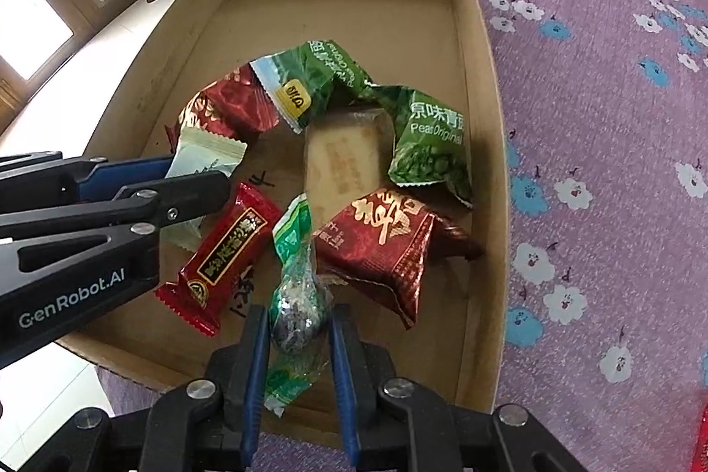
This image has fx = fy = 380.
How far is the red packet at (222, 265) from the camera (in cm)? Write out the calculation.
Physical size ≈ 6.4 cm
Edges: (182, 318), (272, 202)
Size in pixels = sqrt((272 - 182)^2 + (318 - 202)^2) = 147 px
Distance from the camera = focal length * physical size / size in pixels = 380 * 6.4 / 147 = 16.5 cm
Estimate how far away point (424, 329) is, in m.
0.142
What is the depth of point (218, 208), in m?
0.159
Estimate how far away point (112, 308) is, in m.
0.090
